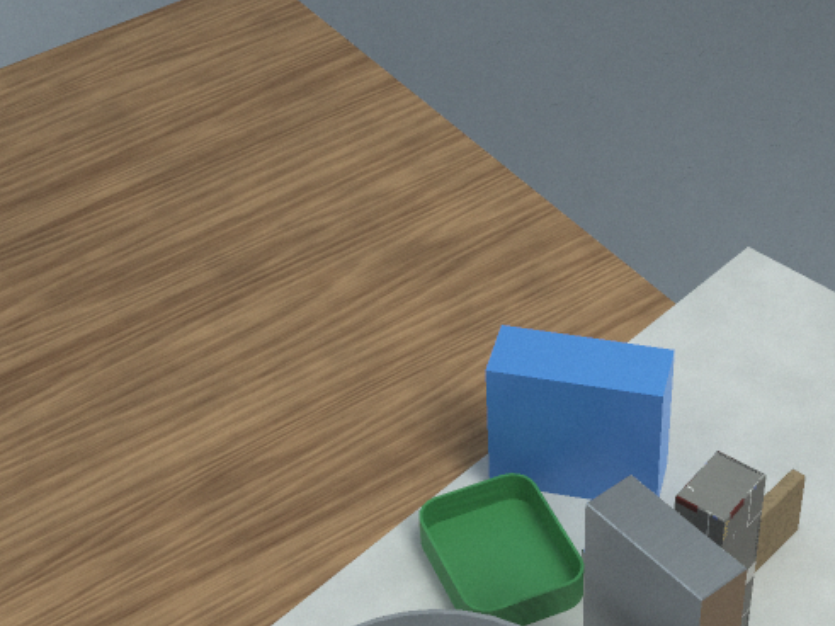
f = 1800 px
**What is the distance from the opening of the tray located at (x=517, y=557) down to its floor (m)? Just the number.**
0.021

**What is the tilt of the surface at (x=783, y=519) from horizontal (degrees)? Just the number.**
90

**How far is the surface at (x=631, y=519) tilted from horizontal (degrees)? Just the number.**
0

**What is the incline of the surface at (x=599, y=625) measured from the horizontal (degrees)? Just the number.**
90

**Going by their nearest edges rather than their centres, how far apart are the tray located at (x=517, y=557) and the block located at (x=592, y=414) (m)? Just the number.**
0.009

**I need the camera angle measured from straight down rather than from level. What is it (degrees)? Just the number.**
49

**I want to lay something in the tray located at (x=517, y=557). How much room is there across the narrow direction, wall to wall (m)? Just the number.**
0.071

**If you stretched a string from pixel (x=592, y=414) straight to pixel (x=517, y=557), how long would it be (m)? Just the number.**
0.097

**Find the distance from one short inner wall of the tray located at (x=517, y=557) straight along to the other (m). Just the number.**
0.091

